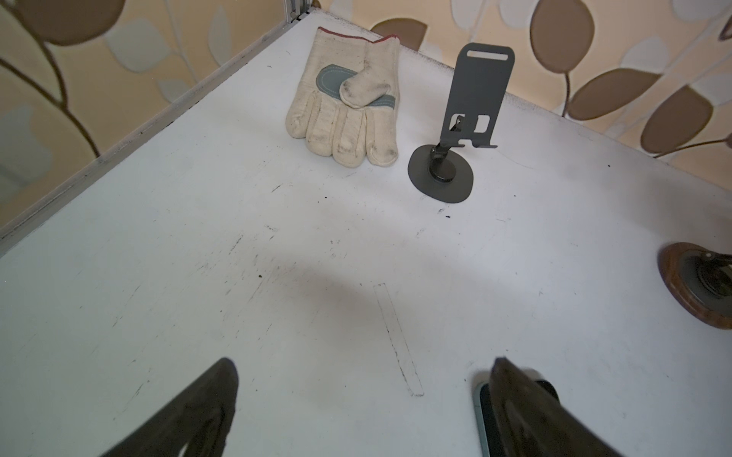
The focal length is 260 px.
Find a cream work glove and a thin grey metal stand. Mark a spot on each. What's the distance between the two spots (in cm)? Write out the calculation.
Cream work glove: at (348, 114), depth ~ 31.4 cm
Thin grey metal stand: at (481, 79), depth ~ 23.8 cm
Difference across the image ~ 12.9 cm
Depth difference = 31.4 - 23.8 = 7.6 cm
Total distance = sqrt(difference across the image**2 + depth difference**2) = sqrt(12.9**2 + 7.6**2) = 15.0 cm
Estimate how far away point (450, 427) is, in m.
0.196
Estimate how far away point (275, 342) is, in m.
0.205
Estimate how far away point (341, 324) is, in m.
0.218
